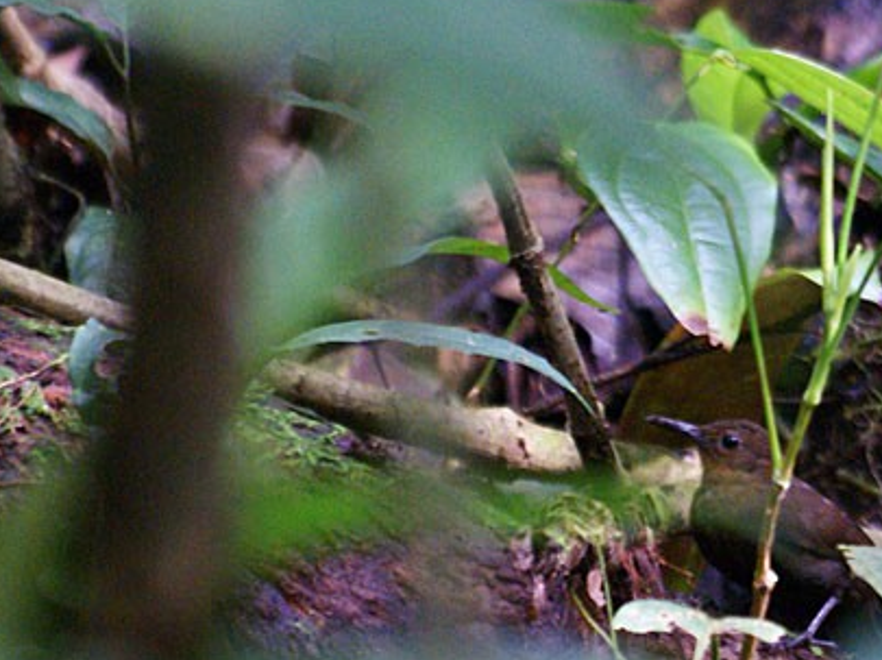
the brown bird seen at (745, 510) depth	122.1 cm
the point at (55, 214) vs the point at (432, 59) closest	the point at (432, 59)
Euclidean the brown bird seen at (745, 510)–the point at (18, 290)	38.8 cm
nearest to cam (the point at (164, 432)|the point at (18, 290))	the point at (164, 432)
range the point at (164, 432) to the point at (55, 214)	93.6 cm
